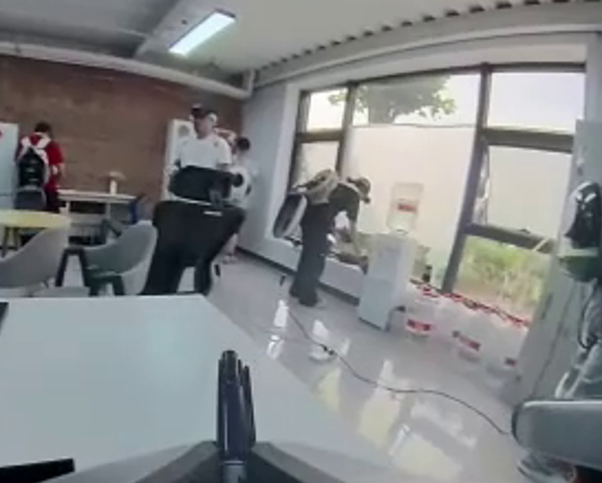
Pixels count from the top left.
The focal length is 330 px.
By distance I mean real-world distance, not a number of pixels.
A straight line from the point at [34, 404] to the point at [325, 301] would be 10 feet long.
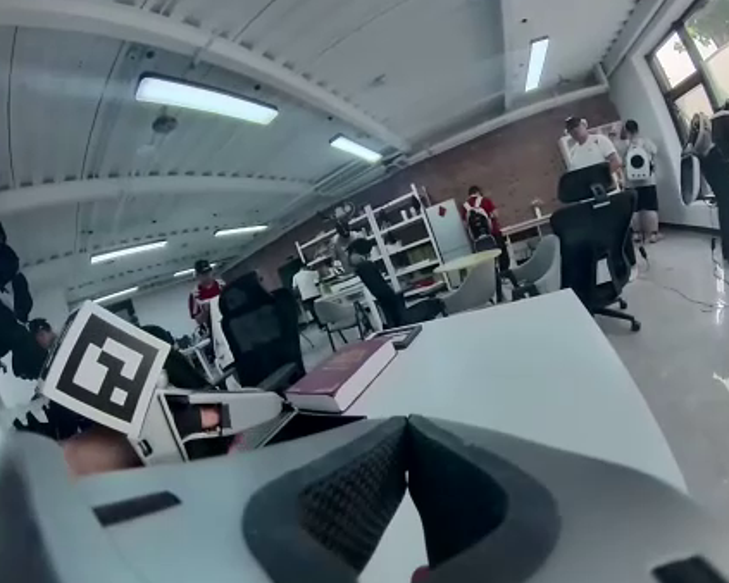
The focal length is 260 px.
A straight line from the point at [366, 261] to the point at [314, 130] would be 7 feet long.
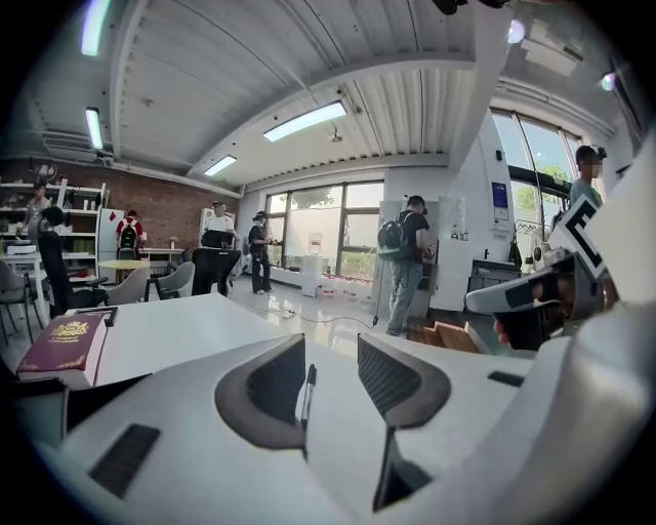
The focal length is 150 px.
A straight line from the point at [405, 154] to the point at [449, 268] would be 7 feet long.
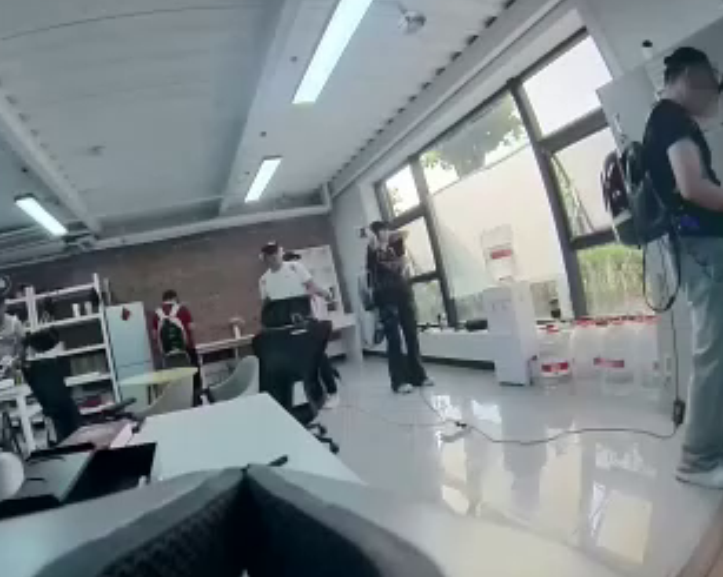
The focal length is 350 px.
A straight line from the point at [516, 354] to the point at [387, 330] would be 4 feet long.
